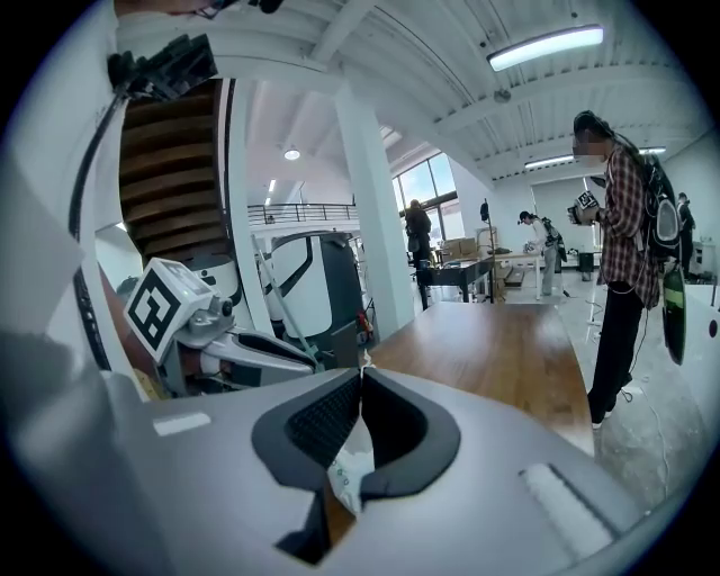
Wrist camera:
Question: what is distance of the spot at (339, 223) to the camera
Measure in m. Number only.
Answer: 7.04

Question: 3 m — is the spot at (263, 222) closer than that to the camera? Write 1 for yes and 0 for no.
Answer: 0

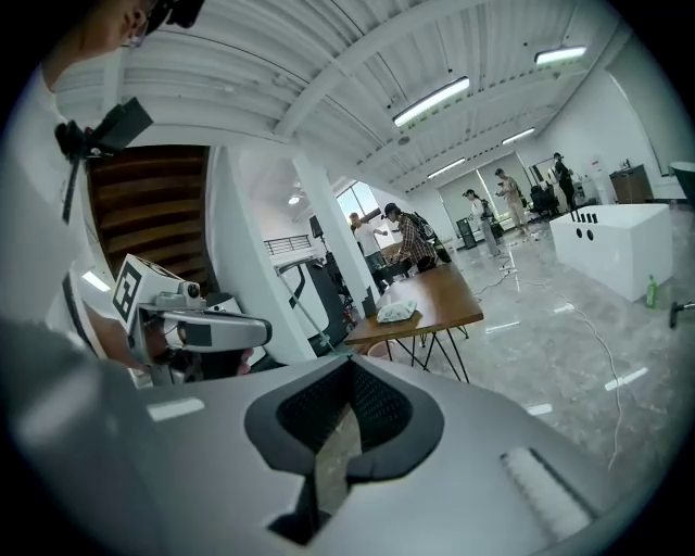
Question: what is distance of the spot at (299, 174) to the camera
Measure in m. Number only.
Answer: 1.83

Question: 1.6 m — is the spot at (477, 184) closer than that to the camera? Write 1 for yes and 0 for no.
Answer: 0

